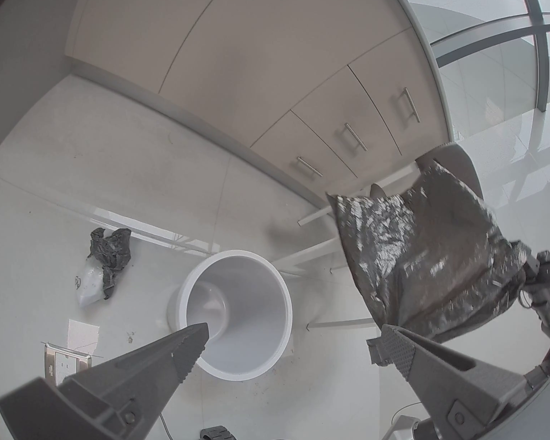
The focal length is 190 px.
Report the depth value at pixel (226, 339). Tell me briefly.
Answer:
I'd say 43.1 cm.
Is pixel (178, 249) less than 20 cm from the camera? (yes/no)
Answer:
no
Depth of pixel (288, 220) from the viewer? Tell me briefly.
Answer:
Looks like 89.2 cm.
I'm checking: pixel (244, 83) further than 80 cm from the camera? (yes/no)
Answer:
no
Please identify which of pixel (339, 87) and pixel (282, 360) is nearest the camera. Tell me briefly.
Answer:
Pixel (339, 87) sits closer.
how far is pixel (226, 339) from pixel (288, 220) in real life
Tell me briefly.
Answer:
Around 59.1 cm.
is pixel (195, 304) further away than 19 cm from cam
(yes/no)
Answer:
yes
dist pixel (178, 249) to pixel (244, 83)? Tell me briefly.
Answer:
It comes to 52.3 cm.
